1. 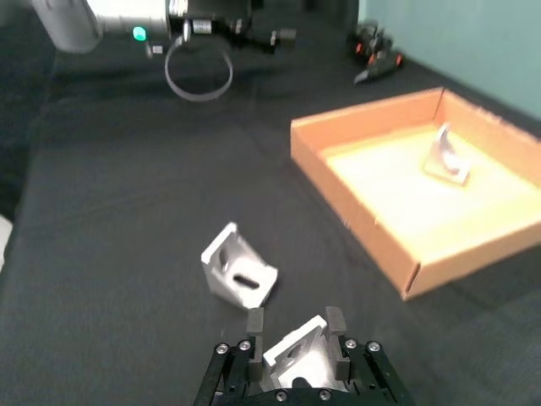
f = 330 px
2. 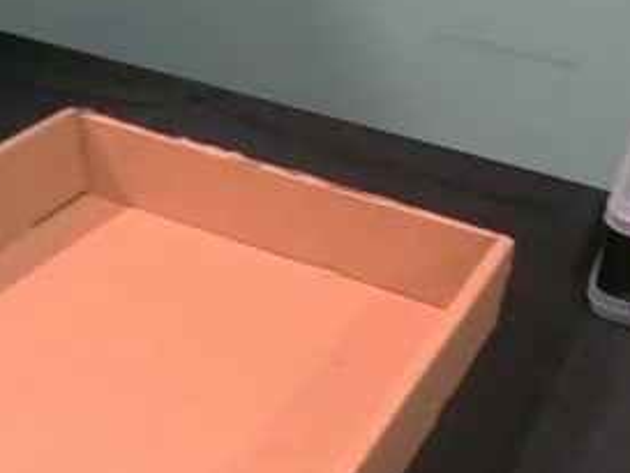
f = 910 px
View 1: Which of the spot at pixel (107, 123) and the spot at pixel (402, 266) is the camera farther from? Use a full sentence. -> Between the spot at pixel (107, 123) and the spot at pixel (402, 266), the one lying at greater depth is the spot at pixel (107, 123).
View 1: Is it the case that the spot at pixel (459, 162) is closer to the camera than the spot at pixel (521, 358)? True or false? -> False.
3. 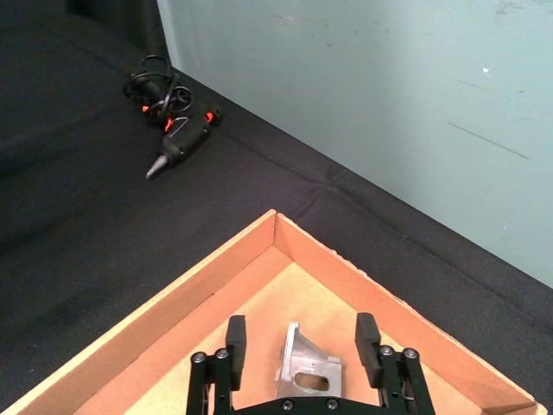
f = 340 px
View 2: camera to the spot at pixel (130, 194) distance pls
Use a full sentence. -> The scene depth at the spot at pixel (130, 194) is 41.0 centimetres.
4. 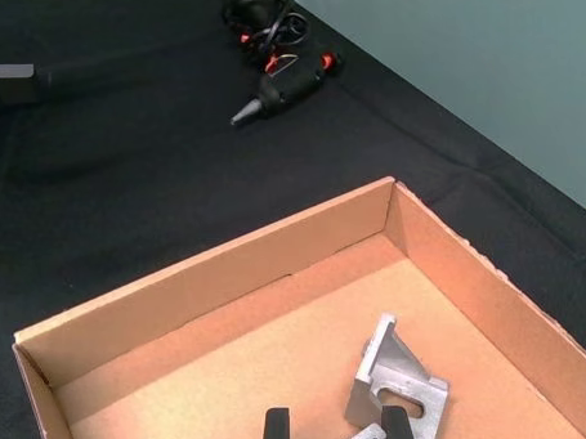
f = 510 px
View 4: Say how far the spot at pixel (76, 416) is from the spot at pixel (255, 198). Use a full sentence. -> The 3D distance between the spot at pixel (76, 416) and the spot at pixel (255, 198) comes to 16.2 centimetres.
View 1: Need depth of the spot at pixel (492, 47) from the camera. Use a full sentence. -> The distance from the camera to the spot at pixel (492, 47) is 71.7 centimetres.
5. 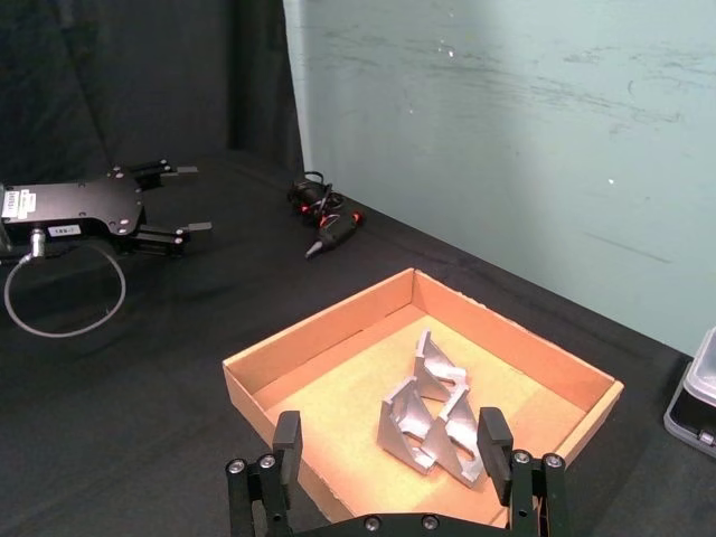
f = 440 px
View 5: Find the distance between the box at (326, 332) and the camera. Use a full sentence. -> In camera coordinates, the box at (326, 332) has a depth of 37.3 centimetres.
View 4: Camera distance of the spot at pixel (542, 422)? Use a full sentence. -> The spot at pixel (542, 422) is at a depth of 22.6 centimetres.
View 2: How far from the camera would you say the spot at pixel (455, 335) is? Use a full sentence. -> Seen from the camera, the spot at pixel (455, 335) lies at a depth of 29.0 centimetres.
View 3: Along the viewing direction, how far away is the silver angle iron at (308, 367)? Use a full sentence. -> From where the picture was taken, the silver angle iron at (308, 367) is about 20.9 centimetres away.
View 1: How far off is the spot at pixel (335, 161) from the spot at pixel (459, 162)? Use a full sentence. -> The spot at pixel (459, 162) and the spot at pixel (335, 161) sit about 12.4 centimetres from each other.
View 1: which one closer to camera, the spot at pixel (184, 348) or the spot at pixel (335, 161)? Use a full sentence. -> The nearer to the camera, of the spot at pixel (184, 348) and the spot at pixel (335, 161), is the spot at pixel (184, 348).
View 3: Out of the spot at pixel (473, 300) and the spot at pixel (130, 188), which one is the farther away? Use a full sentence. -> Between the spot at pixel (130, 188) and the spot at pixel (473, 300), the one that lies farther from the camera is the spot at pixel (130, 188).
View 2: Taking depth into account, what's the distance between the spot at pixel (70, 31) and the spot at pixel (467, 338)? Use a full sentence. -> distance from the spot at pixel (70, 31) to the spot at pixel (467, 338) is roughly 72.6 centimetres
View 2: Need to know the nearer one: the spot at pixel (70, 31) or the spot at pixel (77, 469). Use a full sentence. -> Checking the spot at pixel (70, 31) against the spot at pixel (77, 469), the one with less depth is the spot at pixel (77, 469).
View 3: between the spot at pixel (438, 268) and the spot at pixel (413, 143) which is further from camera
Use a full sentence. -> Of the spot at pixel (438, 268) and the spot at pixel (413, 143), the one with the larger depth is the spot at pixel (413, 143).
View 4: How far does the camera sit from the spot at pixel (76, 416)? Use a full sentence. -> The camera is separated from the spot at pixel (76, 416) by 22.0 centimetres.
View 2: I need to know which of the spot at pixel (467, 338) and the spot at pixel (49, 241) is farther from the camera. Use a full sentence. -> Between the spot at pixel (467, 338) and the spot at pixel (49, 241), the greater distance from the camera belongs to the spot at pixel (49, 241).
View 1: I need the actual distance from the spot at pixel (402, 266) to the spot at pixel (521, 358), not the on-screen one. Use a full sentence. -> The distance separating the spot at pixel (402, 266) and the spot at pixel (521, 358) is roughly 8.8 centimetres.
